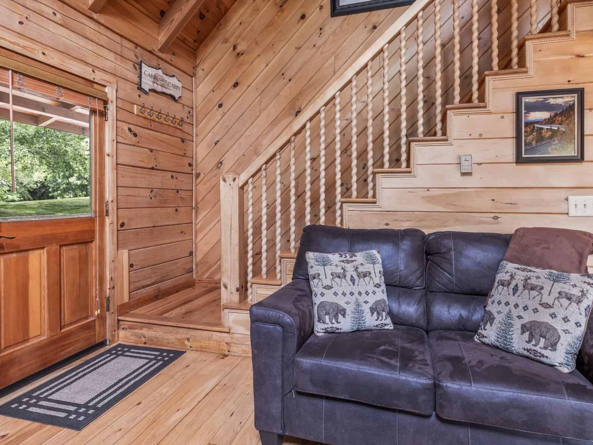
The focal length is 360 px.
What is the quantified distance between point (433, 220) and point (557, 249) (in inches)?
29.1

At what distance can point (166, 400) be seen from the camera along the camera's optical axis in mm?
2015

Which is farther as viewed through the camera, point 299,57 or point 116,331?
point 299,57

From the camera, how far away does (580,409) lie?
121cm

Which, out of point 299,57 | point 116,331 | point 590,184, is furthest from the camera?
point 299,57

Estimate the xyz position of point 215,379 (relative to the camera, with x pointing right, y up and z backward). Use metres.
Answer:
(-0.51, -0.99, -2.25)

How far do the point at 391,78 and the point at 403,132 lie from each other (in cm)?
104

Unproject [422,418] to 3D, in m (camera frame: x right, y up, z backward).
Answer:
(0.49, -0.77, -1.40)

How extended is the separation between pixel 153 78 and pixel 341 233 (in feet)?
8.09

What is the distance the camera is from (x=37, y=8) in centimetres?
229

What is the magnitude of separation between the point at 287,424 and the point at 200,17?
3703 mm

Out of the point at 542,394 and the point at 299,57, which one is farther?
the point at 299,57

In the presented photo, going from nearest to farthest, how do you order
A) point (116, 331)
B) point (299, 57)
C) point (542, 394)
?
1. point (542, 394)
2. point (116, 331)
3. point (299, 57)

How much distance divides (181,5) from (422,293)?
10.7 ft

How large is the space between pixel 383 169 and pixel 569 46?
4.22 ft

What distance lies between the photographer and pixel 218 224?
3.93 meters

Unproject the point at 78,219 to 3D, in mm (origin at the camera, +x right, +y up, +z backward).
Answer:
(-1587, 19, -2605)

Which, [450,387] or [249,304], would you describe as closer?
[450,387]

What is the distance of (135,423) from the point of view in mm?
1810

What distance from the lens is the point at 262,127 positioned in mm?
3700

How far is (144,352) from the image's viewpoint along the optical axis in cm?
268

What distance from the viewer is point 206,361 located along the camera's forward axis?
8.22 ft

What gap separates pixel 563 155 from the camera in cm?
215
